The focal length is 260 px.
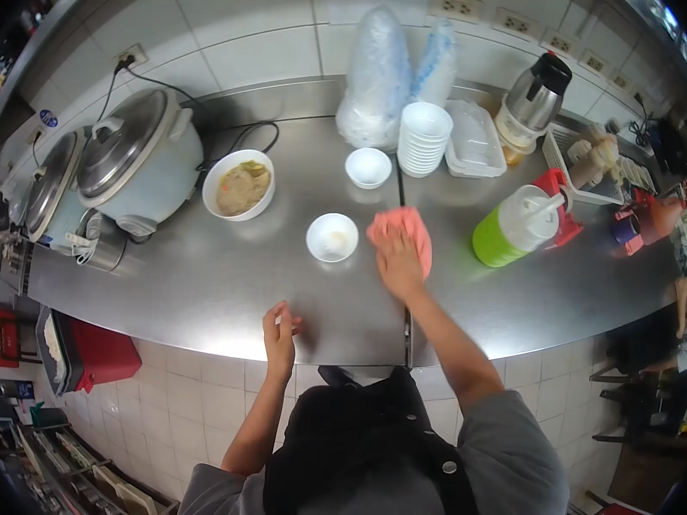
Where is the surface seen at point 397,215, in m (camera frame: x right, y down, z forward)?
(0.126, -0.097, 0.601)

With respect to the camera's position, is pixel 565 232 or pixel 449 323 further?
pixel 565 232

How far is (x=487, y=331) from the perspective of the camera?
0.533 meters

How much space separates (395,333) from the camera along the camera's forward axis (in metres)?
0.543

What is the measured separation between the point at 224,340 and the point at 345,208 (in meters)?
0.440

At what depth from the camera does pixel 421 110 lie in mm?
472

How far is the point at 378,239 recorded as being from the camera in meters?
0.574

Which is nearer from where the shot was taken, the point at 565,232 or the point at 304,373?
the point at 565,232

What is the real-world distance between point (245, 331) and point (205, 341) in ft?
0.386

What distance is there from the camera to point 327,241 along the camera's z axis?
1.868ft

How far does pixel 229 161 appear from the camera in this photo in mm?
602

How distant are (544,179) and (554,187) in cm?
4.1

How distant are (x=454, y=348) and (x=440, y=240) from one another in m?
0.304

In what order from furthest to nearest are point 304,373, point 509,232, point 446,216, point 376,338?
point 304,373 → point 446,216 → point 376,338 → point 509,232

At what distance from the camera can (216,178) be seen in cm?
59.1

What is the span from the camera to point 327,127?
718mm

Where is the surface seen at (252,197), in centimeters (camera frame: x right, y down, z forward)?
(-21.5, -14.1, 58.9)

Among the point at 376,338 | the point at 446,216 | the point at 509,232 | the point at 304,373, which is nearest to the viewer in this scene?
the point at 509,232

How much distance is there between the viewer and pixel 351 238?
56.2 centimetres

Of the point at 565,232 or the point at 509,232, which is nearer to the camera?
the point at 509,232

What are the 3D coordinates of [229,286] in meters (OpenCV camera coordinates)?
(-0.276, 0.071, 0.595)

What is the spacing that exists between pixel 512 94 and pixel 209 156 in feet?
2.749

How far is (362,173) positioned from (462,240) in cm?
29.8
